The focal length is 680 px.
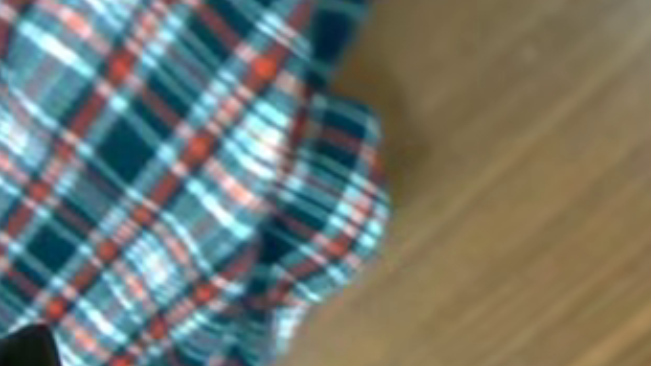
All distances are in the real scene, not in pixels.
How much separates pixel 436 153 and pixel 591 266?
3.69 inches

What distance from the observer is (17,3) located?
0.218 meters

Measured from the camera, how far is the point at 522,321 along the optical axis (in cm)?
32.3

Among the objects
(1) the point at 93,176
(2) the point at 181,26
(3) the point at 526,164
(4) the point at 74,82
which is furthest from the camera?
(3) the point at 526,164

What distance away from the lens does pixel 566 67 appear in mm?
267

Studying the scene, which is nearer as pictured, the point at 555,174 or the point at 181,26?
the point at 181,26

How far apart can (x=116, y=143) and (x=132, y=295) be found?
80 millimetres

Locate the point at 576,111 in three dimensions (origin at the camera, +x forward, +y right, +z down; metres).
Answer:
(0.275, 0.106, -0.030)

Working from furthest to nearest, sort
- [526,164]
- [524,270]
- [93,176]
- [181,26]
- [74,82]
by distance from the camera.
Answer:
[524,270]
[526,164]
[93,176]
[74,82]
[181,26]

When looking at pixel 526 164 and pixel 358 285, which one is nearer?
pixel 526 164

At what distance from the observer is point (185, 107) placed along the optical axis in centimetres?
21.9

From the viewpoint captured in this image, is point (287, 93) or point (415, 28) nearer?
point (287, 93)

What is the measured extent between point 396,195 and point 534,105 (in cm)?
7.1

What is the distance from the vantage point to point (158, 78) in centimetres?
21.8

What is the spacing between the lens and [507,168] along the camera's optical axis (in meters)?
0.289

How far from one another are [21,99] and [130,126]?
0.133 ft

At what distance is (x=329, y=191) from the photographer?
251 mm

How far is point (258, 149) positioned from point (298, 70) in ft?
0.094

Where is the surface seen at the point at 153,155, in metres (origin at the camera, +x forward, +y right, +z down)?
(0.234, -0.056, -0.010)

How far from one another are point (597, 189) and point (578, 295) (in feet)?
0.184

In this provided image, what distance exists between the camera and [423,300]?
0.321 meters

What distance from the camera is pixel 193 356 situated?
0.937 feet

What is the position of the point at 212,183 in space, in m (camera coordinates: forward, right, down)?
(0.229, -0.036, -0.001)
